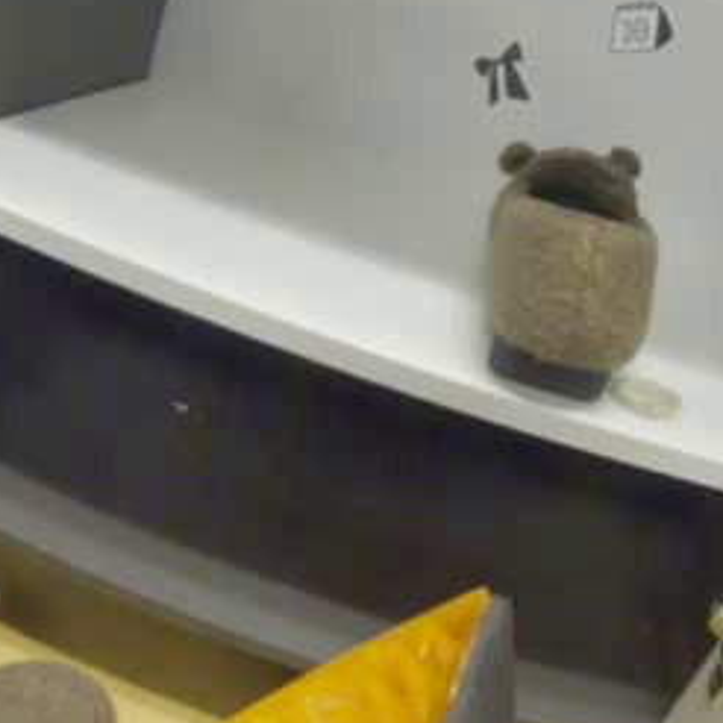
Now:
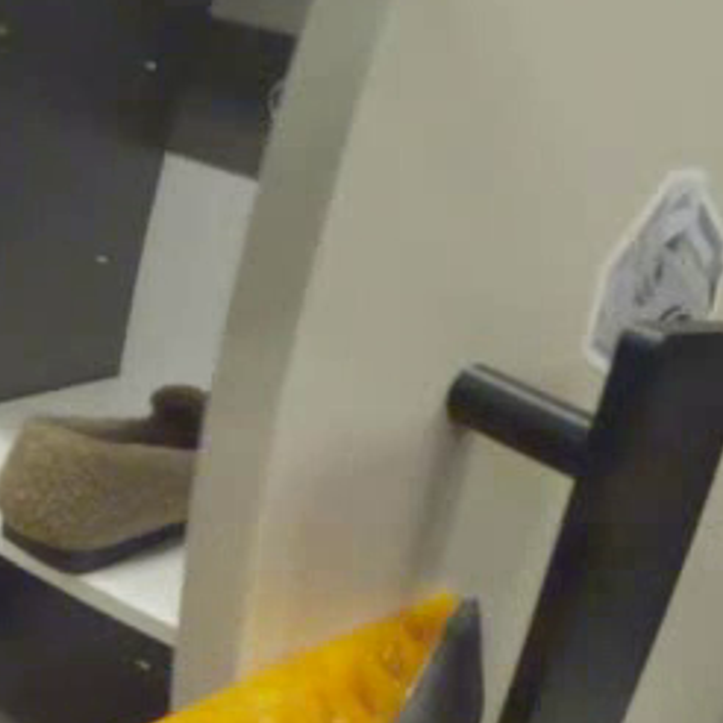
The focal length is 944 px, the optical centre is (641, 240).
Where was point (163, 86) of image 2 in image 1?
out of view
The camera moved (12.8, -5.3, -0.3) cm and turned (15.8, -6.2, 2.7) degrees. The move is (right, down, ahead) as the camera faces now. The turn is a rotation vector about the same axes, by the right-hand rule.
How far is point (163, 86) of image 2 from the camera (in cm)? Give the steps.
Match in image 1: out of view, so can't triangulate
Depth ≈ 64.9 cm
